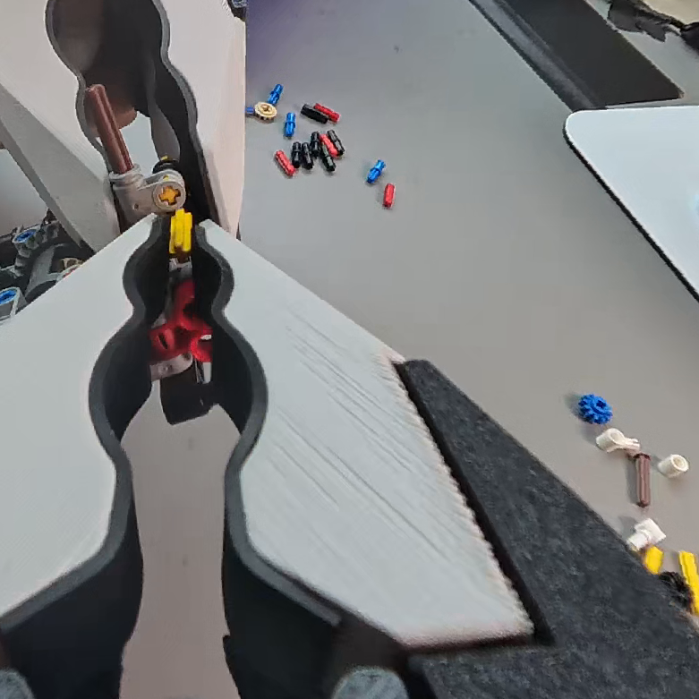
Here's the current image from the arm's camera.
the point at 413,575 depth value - 3 in
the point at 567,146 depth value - 19 in
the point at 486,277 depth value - 15 in
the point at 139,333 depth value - 4 in
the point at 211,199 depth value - 6 in
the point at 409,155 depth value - 17 in
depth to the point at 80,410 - 3 in
